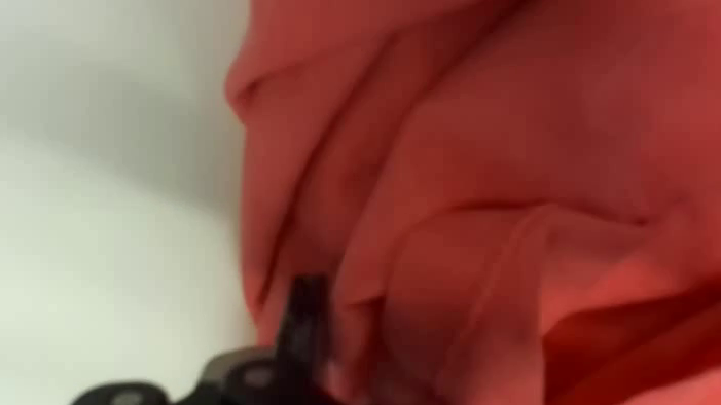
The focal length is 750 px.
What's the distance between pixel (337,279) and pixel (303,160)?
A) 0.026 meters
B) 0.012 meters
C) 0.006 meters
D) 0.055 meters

A)

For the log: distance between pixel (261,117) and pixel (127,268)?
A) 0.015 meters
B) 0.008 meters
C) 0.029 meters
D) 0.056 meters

D)

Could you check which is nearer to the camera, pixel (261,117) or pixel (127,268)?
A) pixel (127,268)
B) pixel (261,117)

B)

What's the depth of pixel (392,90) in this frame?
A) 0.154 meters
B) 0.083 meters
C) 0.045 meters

A)

